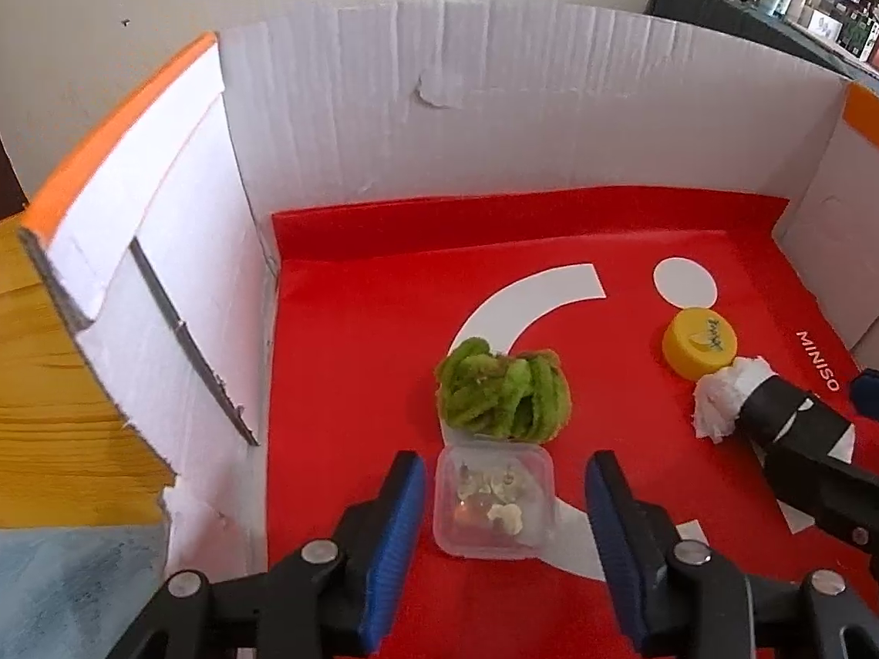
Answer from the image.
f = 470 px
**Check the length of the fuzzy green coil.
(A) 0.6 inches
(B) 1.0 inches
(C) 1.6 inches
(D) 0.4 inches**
(C) 1.6 inches

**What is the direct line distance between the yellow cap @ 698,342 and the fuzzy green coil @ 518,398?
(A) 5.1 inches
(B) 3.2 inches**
(B) 3.2 inches

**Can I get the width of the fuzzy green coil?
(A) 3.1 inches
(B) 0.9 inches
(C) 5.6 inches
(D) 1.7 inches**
(B) 0.9 inches

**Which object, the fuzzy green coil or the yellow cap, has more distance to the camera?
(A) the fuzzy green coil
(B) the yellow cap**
(B) the yellow cap

